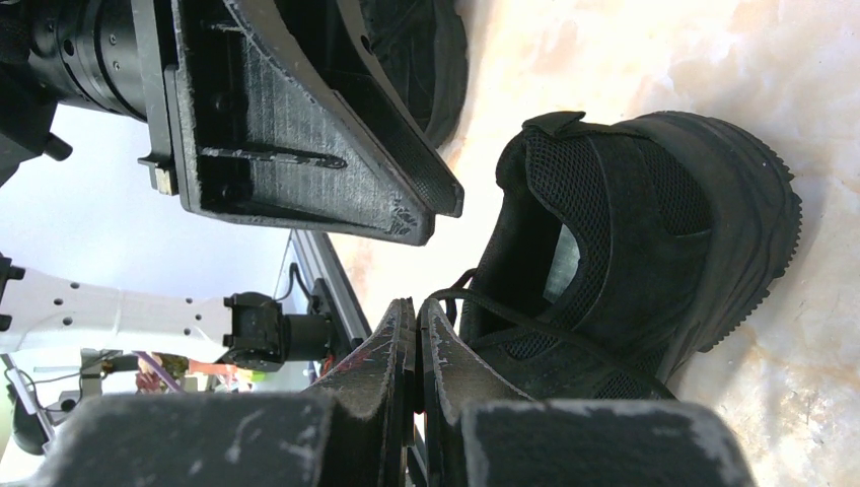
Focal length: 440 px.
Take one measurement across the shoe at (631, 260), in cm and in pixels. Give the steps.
Actual span ≈ 11.3 cm
Opposite edges: (504, 197), (744, 316)
Span in pixels = √((744 - 504)² + (316 - 197)²) = 268 px
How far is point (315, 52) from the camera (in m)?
0.173
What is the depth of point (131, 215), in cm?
70.1
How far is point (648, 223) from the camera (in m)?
0.151
